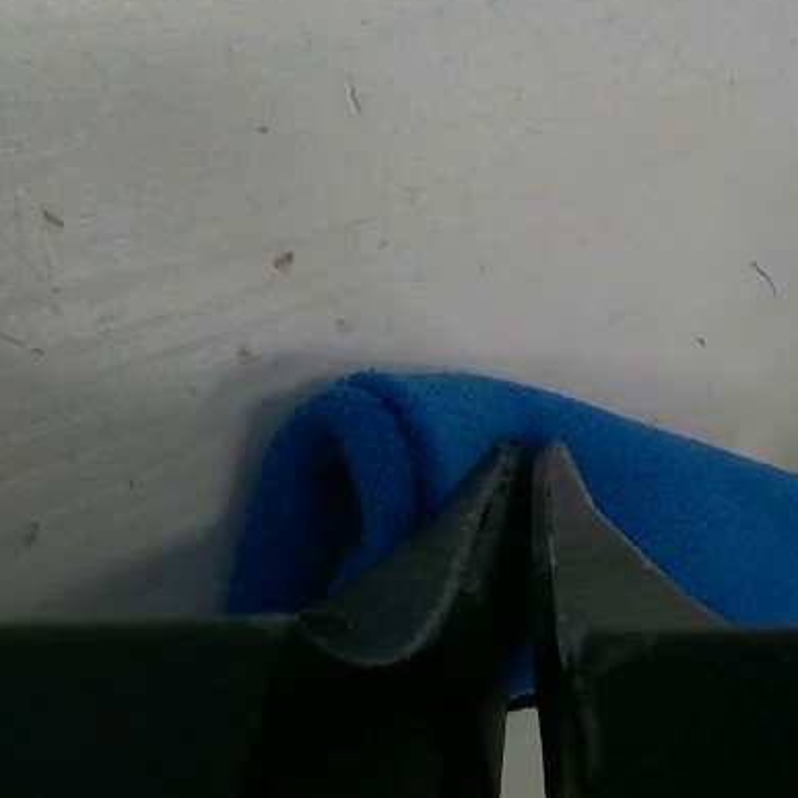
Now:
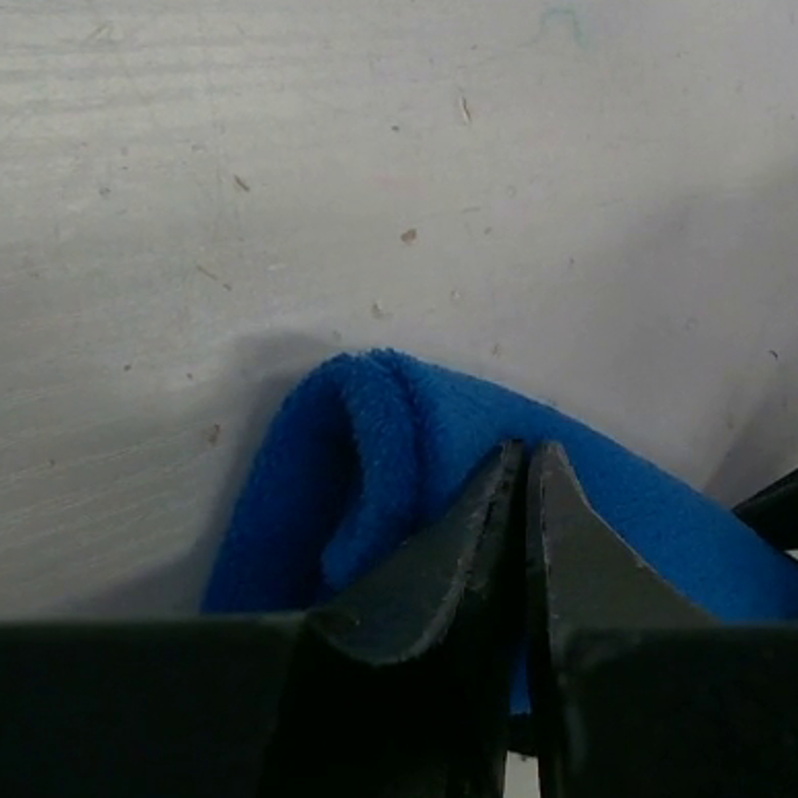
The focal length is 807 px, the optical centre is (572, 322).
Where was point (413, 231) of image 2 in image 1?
[289, 255]
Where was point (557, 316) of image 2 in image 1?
[466, 332]
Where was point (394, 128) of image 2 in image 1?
[262, 130]
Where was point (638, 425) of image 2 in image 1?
hidden
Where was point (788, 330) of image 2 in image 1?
[717, 315]
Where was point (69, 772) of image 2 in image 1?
on the gripper
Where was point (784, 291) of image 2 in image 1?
[715, 274]
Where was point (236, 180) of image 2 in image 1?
[44, 214]
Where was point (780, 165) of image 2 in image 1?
[717, 137]
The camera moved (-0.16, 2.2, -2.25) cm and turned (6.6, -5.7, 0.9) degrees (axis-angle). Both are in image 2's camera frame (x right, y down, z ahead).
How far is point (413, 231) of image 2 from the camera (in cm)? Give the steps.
Match in image 1: (289, 255)
Lens distortion: small
Without the rotation = (289, 255) rotated by (-6.6, 5.7, -0.9) degrees = (377, 352)
Parallax in y = 352 - 231 = 121 px
Pixels from centre = 352 - 322 = 30 px
Depth = (focal length · move down - pixels from centre · move ahead) / parallax = (807 · 2.2 - 30 · (-2.25)) / 121 = (1775.4 - (-67.5)) / 121 = 1842.9 / 121 = 15.2 cm
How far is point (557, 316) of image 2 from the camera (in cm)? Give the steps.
Match in image 1: (466, 332)
Lens distortion: small
Without the rotation = (466, 332) rotated by (-6.6, 5.7, -0.9) degrees = (547, 426)
Parallax in y = 426 - 316 = 110 px
Pixels from centre = 426 - 322 = 104 px
Depth = (focal length · move down - pixels from centre · move ahead) / parallax = (807 · 2.2 - 104 · (-2.25)) / 110 = (1775.4 - (-234)) / 110 = 2009.4 / 110 = 18.3 cm
